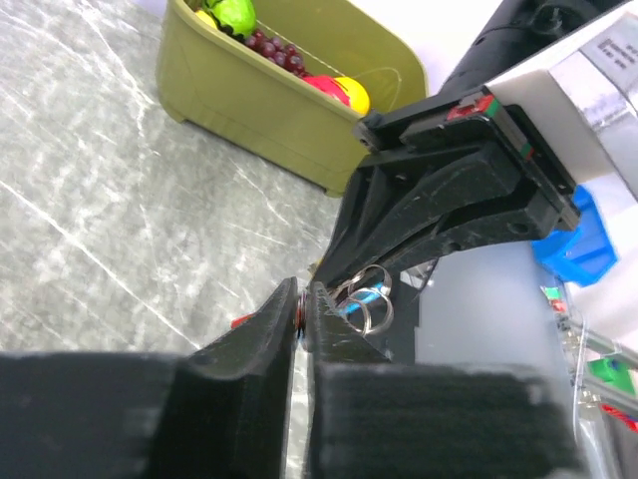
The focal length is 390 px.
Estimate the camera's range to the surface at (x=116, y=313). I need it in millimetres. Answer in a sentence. In camera coordinates, the surface at (x=116, y=313) has a depth of 392 millimetres.
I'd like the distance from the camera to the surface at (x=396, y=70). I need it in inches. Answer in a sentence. The surface at (x=396, y=70) lies at roughly 26.6 inches from the camera.
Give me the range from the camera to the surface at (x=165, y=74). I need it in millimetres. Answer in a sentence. From the viewpoint of this photo, the surface at (x=165, y=74) is 489 millimetres away.
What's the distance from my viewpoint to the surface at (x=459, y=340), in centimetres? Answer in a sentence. The estimated depth of the surface at (x=459, y=340) from the camera is 62.7 centimetres.
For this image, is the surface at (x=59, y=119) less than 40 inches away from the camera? Yes.
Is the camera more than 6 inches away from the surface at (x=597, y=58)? No.
